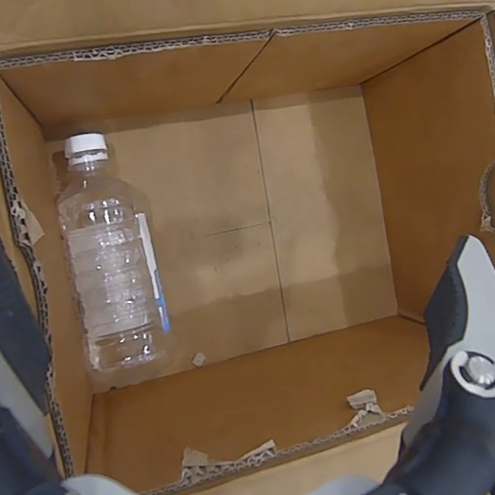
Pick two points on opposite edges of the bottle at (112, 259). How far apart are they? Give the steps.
Actual size ≈ 18.3 cm
Edge pixels: (87, 133), (136, 380)
Apparent size = √((136 - 87)² + (380 - 133)²) = 252 px
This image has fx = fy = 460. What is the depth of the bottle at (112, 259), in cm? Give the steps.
Distance = focal length × actual size / apparent size = 460 × 18.3 / 252 = 33.4 cm
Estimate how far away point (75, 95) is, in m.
0.28
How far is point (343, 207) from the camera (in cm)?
42.4
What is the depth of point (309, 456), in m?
0.25
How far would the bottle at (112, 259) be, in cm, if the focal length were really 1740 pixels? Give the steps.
Distance = focal length × actual size / apparent size = 1740 × 18.3 / 252 = 126.4 cm
